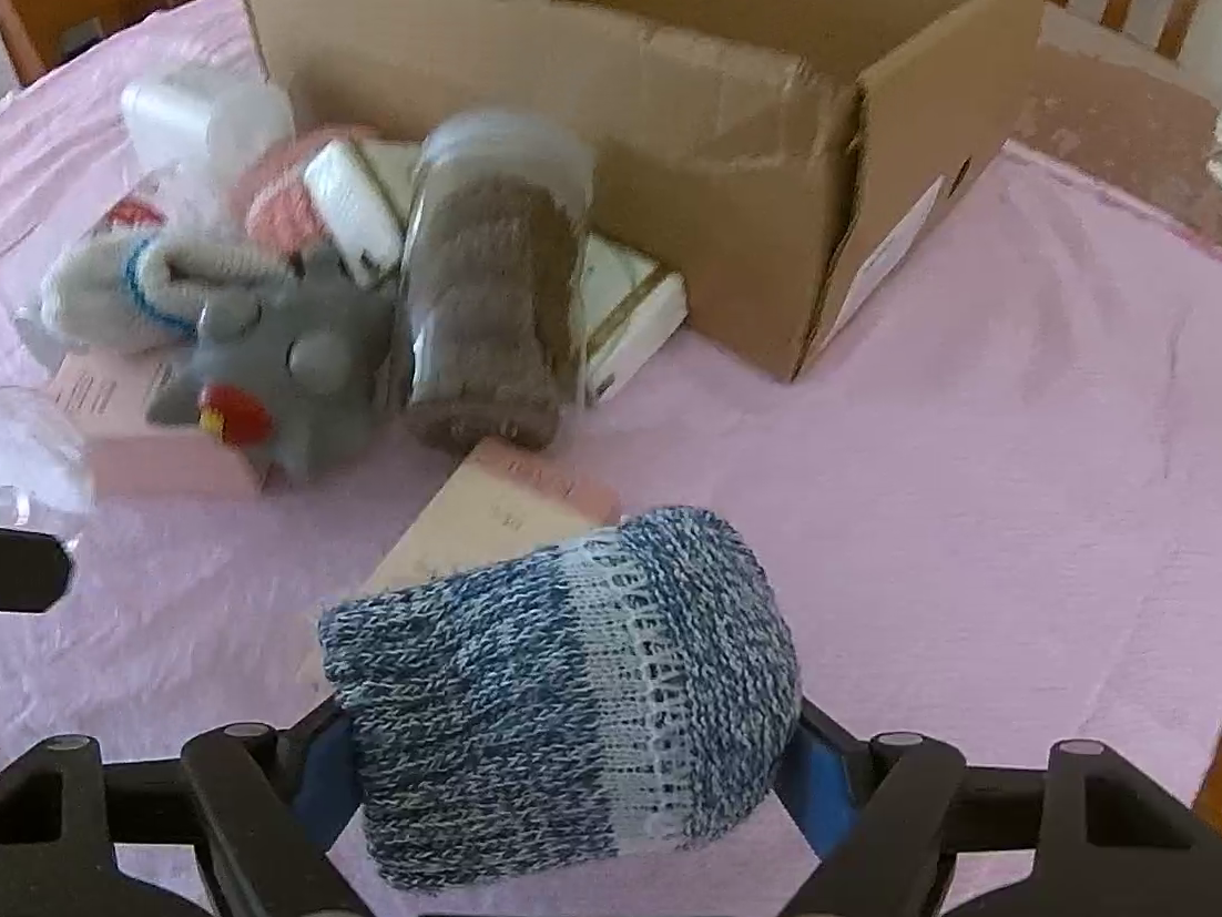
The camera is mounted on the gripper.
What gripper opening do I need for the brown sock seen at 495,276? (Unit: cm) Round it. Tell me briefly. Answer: Something like 4 cm.
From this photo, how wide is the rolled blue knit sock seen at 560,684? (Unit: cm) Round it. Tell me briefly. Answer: I'd say 5 cm.
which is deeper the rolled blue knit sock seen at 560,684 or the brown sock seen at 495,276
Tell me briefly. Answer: Probably the brown sock.
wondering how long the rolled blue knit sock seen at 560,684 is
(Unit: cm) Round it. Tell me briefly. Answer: It comes to about 6 cm.
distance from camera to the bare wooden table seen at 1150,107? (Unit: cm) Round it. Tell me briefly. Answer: 39 cm from the camera.
